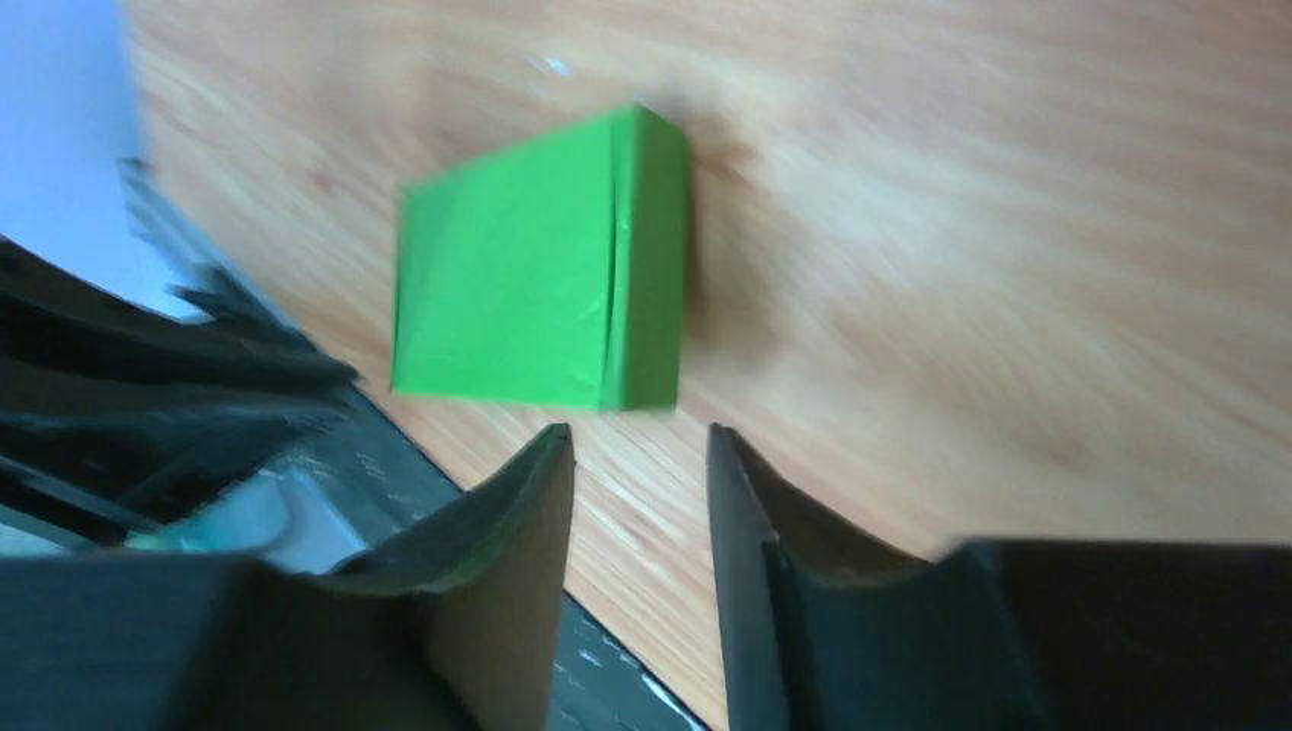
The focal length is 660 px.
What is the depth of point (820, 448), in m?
0.184
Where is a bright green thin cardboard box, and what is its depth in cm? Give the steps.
Pixel: (540, 273)
Opposite edges: (534, 403), (548, 134)
Span in pixels = √((548 - 534)² + (403 - 134)²) = 269 px
Physical span ≈ 8.0 cm
Depth = focal length · physical span / span in pixels = 660 · 8.0 / 269 = 19.6 cm
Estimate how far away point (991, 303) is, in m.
0.145
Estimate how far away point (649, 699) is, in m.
0.272
